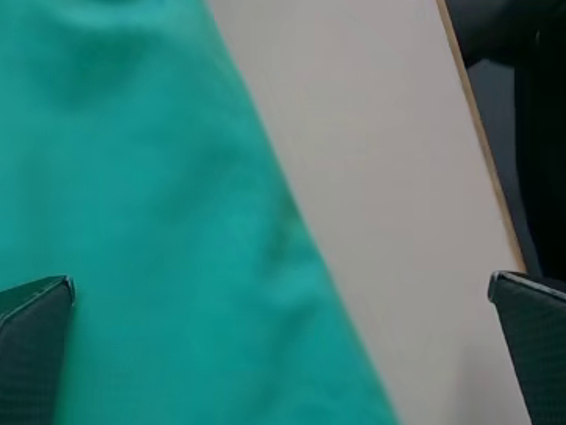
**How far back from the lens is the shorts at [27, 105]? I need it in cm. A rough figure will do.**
11 centimetres

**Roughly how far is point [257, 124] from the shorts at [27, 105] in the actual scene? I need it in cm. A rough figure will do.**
4 centimetres

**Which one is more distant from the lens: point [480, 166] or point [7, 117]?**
point [480, 166]

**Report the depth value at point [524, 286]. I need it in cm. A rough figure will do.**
10 centimetres

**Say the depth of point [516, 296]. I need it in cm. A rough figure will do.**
10 centimetres

